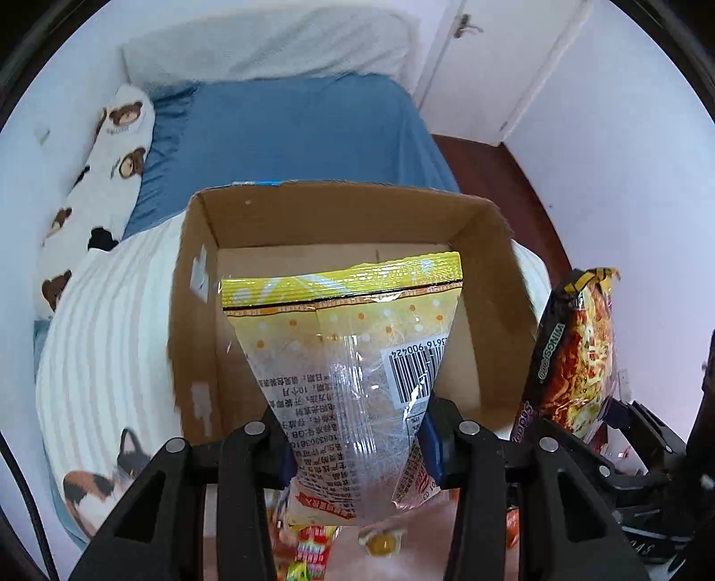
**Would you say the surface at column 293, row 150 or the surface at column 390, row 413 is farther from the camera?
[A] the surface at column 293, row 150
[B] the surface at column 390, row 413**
[A] the surface at column 293, row 150

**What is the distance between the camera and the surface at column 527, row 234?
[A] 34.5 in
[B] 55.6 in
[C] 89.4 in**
[B] 55.6 in

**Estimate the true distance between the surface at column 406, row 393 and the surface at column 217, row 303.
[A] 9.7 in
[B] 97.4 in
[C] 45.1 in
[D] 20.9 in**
[A] 9.7 in

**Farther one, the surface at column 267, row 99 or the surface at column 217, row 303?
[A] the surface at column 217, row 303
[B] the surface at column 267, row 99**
[B] the surface at column 267, row 99

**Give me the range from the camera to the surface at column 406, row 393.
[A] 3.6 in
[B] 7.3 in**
[A] 3.6 in

